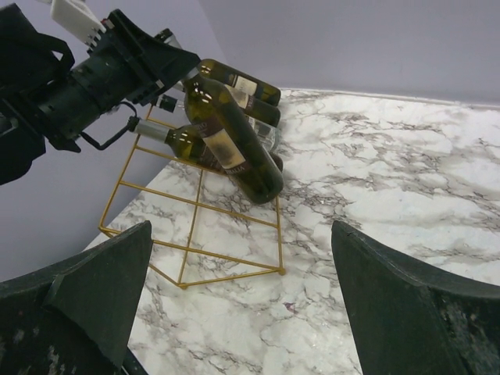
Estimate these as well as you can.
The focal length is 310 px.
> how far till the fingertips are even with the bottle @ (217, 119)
The approach-axis offset between the TCP and the bottle @ (217, 119) is 27.1 centimetres.
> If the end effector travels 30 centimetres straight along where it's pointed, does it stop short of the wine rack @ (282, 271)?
no
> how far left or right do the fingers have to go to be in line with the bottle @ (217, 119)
The sideways correction needed to align the end effector with the bottle @ (217, 119) is 4.1 centimetres to the left.
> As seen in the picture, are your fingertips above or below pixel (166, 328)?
The fingertips appear above pixel (166, 328) in the picture.
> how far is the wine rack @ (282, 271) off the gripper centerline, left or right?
The left/right gap between the gripper fingers and the wine rack @ (282, 271) measures 5.5 centimetres to the right.
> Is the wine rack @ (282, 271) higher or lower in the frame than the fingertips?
In the frame, the wine rack @ (282, 271) appears lower than the fingertips.
